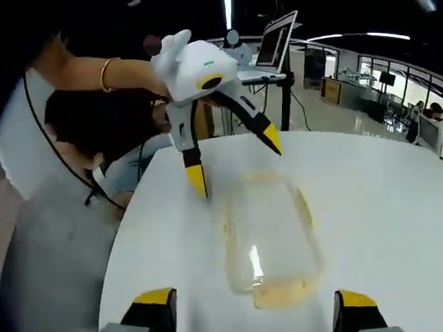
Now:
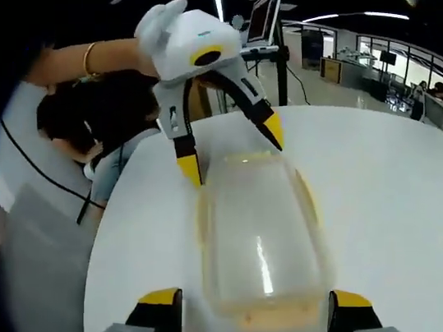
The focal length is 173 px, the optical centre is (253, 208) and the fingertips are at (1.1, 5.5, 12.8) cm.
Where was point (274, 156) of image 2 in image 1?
[276, 175]
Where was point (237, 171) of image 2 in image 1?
[241, 187]
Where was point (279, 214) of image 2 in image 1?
[280, 221]
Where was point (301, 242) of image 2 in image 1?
[300, 243]
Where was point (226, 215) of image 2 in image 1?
[231, 222]
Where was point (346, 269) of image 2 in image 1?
[340, 268]
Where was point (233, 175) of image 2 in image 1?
[238, 191]
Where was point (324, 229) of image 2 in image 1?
[320, 238]
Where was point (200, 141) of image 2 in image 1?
[207, 157]
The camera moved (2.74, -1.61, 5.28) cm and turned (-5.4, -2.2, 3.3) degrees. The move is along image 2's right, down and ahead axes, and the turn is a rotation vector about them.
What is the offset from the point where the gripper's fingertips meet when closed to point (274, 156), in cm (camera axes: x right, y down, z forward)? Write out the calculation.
Match in image 1: (276, 175)
Lens distortion: small
Without the rotation = (276, 175) rotated by (5.4, 2.2, -3.3) degrees = (281, 156)
Shift in x = 281 − 274 = 7 px, too small to triangulate
Depth ≈ 23.5 cm
Right of the camera ≈ 3.0 cm
Down from the camera ≈ -7.3 cm
Offset = (right, down, depth) − fingertips = (3.0, -7.3, 23.5) − (1.1, 5.5, 12.8) = (1.9, -12.8, 10.7) cm
Would the fingertips close on that exact spot? no
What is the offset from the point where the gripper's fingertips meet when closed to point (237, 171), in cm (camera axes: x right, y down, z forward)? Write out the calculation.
Match in image 1: (241, 187)
Lens distortion: small
Without the rotation = (241, 187) rotated by (5.4, 2.2, -3.3) degrees = (246, 171)
Shift in x = 246 − 237 = 9 px, too small to triangulate
Depth ≈ 22.2 cm
Right of the camera = (x − centre x) × depth ÷ focal length = (237 − 253) × 22.2 ÷ 173 = -2.1 cm
Down from the camera = (y − centre y) × depth ÷ focal length = (171 − 208) × 22.2 ÷ 173 = -4.7 cm
Offset = (right, down, depth) − fingertips = (-2.1, -4.7, 22.2) − (1.1, 5.5, 12.8) = (-3.2, -10.2, 9.4) cm
Would the fingertips close on that exact spot? no
